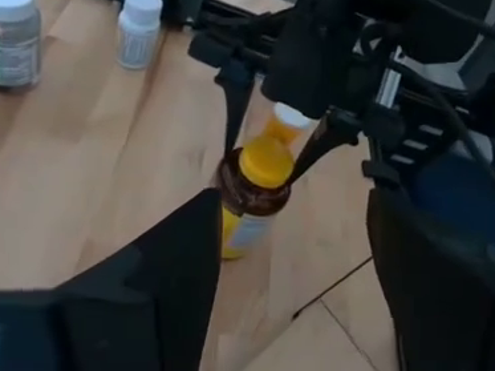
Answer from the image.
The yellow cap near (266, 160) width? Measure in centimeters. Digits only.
4.5

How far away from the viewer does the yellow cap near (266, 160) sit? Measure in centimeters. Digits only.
36.6

